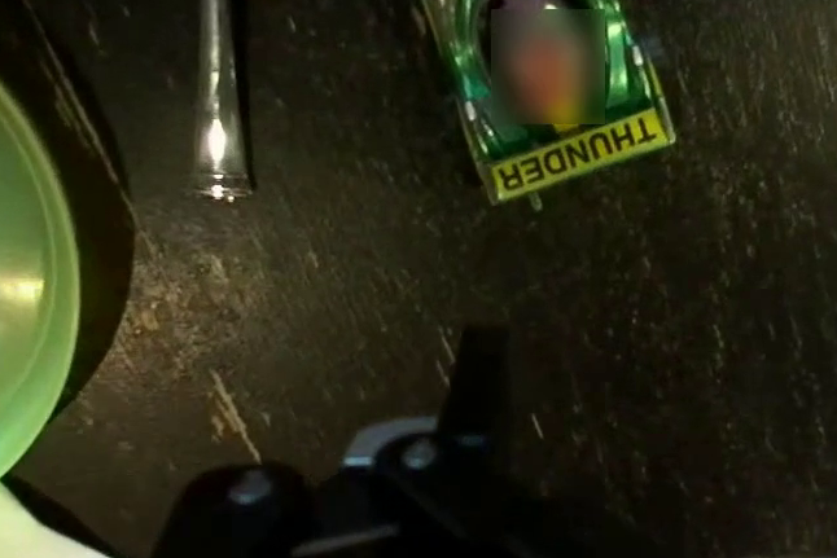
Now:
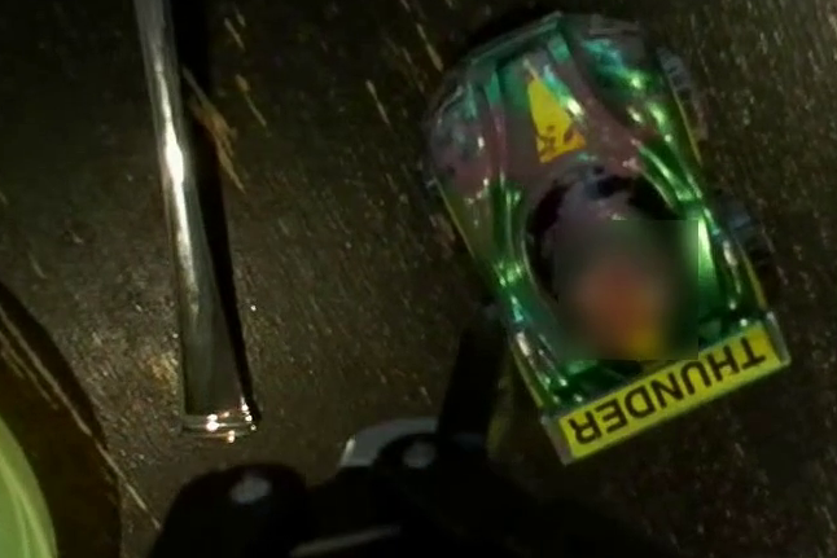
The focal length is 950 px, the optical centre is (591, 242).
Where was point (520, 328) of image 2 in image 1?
[468, 100]
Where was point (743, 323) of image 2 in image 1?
[642, 110]
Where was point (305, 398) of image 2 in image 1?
[294, 172]
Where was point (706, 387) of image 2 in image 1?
[608, 154]
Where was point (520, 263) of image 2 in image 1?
[472, 45]
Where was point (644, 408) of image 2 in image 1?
[558, 166]
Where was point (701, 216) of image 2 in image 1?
[617, 24]
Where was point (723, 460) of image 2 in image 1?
[633, 270]
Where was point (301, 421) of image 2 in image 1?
[288, 190]
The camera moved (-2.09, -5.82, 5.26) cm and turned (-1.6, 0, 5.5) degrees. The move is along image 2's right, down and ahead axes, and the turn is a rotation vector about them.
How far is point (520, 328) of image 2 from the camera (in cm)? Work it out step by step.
Same point in image 1: (468, 100)
Lens distortion: small
Corrected for the turn = (468, 100) rotated by (1.6, 0, -5.5) degrees = (453, 85)
Disparity in y = 85 - 328 = -243 px
Pixels from centre = 85 - 242 = -157 px
Depth = (focal length * move down - pixels from centre * move ahead) / disparity = (950 * (-5.82) - (-157) * 5.26) / (-243) = (-5529 - (-825.82)) / (-243) = -4703.18 / (-243) = 19.4 cm
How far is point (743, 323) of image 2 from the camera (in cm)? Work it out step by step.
Same point in image 1: (642, 110)
Lens distortion: small
Corrected for the turn = (642, 110) rotated by (1.6, 0, -5.5) degrees = (628, 79)
Disparity in y = 79 - 323 = -244 px
Pixels from centre = 79 - 242 = -163 px
Depth = (focal length * move down - pixels from centre * move ahead) / disparity = (950 * (-5.82) - (-163) * 5.26) / (-244) = (-5529 - (-857.38)) / (-244) = -4671.62 / (-244) = 19.1 cm
